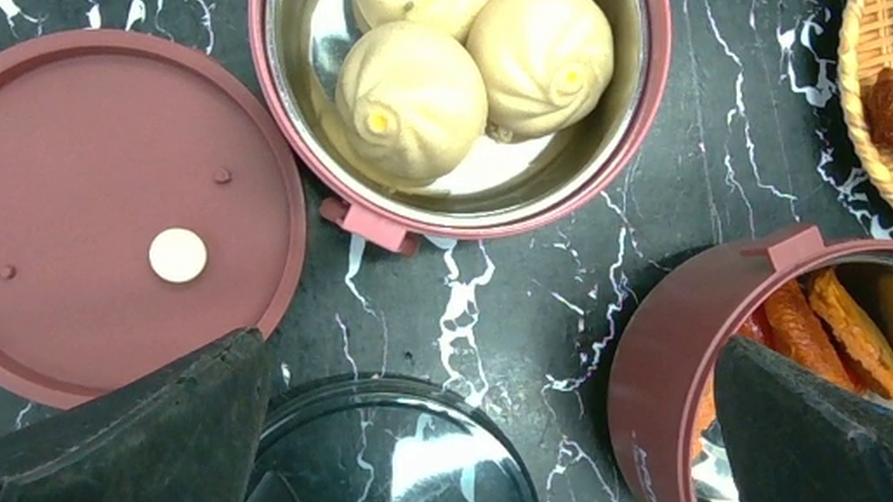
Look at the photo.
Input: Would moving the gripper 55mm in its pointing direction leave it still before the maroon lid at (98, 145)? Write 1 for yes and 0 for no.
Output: 1
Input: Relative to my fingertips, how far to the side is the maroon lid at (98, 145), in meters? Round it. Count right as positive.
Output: -0.15
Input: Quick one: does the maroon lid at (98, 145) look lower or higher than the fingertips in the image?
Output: higher
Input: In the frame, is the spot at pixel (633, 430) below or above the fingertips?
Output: below
